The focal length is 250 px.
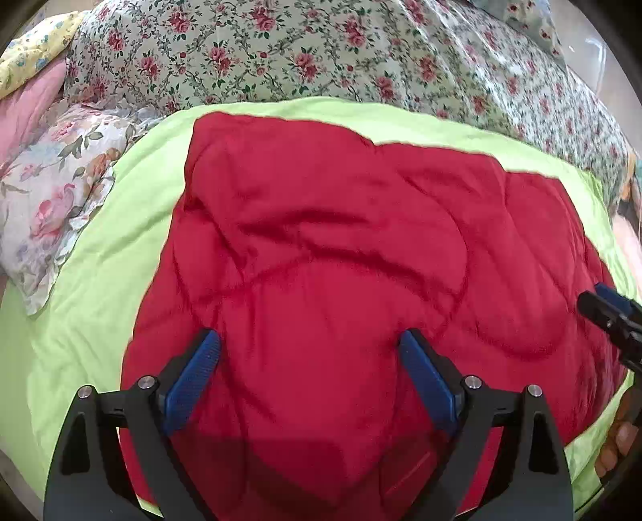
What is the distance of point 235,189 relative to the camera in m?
0.14

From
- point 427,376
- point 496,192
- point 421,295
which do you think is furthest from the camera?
point 496,192

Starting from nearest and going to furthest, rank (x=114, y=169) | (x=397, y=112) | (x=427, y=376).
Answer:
(x=427, y=376) < (x=114, y=169) < (x=397, y=112)

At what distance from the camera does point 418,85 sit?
0.34 m

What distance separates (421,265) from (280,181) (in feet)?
0.30

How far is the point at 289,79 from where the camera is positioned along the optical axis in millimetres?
338

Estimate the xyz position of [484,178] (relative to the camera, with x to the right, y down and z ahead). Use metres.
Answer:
(0.150, -0.073, 0.165)

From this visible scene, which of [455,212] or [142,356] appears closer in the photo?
[142,356]

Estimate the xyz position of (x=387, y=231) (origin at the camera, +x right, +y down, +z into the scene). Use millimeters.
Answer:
(44, -17, 134)

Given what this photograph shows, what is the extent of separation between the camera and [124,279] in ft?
0.71

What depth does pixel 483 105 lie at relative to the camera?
336mm

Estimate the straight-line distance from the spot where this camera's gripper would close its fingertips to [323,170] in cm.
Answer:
9.1

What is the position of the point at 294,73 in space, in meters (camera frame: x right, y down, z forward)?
(-0.026, -0.319, 0.329)

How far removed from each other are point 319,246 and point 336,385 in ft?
0.23

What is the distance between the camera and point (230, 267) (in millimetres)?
127

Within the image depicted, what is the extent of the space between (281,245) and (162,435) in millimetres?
104

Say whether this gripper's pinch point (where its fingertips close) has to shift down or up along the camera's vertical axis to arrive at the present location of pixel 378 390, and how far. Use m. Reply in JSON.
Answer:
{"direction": "down", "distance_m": 0.021}

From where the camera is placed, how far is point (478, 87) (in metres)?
0.30

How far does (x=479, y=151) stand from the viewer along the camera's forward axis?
1.159 feet

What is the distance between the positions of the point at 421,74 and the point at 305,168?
0.39m

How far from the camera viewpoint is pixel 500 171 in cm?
17.1

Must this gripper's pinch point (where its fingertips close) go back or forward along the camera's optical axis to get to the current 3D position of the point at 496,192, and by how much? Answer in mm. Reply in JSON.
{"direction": "forward", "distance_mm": 30}

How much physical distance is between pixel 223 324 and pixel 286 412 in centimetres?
5.0

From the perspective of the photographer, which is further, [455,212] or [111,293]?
[111,293]

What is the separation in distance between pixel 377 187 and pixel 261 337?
10.9 cm

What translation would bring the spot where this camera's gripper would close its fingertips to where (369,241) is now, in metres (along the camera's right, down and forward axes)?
(0.032, -0.046, 0.000)

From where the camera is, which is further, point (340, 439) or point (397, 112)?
point (397, 112)
